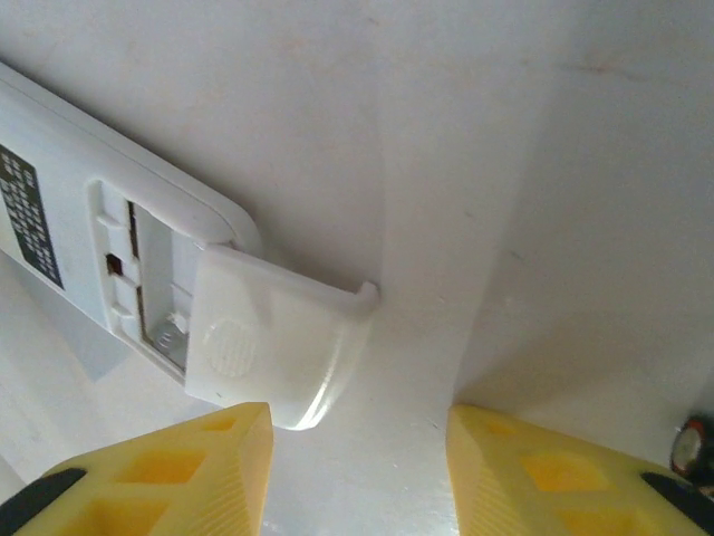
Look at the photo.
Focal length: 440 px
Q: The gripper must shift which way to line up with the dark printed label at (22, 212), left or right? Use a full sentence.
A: Compared with the jaws, the dark printed label at (22, 212) is off to the left.
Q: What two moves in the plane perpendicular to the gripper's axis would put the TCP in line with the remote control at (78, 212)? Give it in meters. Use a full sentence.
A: To line the gripper up with the remote control at (78, 212) in its own frame, it should move 0.060m left and 0.042m up.
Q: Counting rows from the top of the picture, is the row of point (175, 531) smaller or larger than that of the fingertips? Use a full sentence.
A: The row number is larger for point (175, 531).
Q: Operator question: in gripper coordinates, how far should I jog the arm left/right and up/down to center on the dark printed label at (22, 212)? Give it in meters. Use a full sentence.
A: To center the dark printed label at (22, 212) on the tool axis, the gripper moves 0.082m left and 0.037m up.
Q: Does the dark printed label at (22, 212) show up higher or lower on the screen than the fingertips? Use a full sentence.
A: In the image, the dark printed label at (22, 212) appears higher than the fingertips.
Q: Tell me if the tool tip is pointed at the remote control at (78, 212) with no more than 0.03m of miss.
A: no
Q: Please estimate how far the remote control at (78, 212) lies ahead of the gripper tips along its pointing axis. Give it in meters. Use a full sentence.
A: Ignoring sideways offset, the remote control at (78, 212) is ahead of the fingertips along the gripper's axis by 0.018m.
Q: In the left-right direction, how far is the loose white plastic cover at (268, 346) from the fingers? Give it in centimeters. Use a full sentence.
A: I need to move sideways to line up with the loose white plastic cover at (268, 346), and the move is 1.8cm left.
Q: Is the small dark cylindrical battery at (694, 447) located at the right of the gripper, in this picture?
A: yes
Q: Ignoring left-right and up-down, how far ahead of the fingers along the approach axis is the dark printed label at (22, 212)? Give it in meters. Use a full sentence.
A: Counting only the direction the gripper points, the dark printed label at (22, 212) is ahead of the jaw tips by 0.030m.
